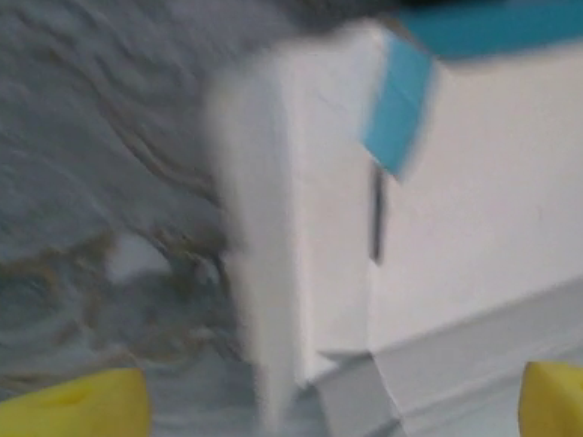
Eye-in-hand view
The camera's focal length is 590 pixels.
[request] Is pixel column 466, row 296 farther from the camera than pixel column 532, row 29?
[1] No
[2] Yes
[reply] [2] Yes
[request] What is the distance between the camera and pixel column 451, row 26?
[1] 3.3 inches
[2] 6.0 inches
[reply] [2] 6.0 inches
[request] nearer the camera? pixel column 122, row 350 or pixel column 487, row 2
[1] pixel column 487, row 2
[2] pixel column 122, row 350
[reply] [2] pixel column 122, row 350
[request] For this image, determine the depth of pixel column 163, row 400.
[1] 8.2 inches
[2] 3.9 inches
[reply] [1] 8.2 inches
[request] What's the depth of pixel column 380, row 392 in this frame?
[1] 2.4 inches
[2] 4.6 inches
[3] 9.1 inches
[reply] [3] 9.1 inches
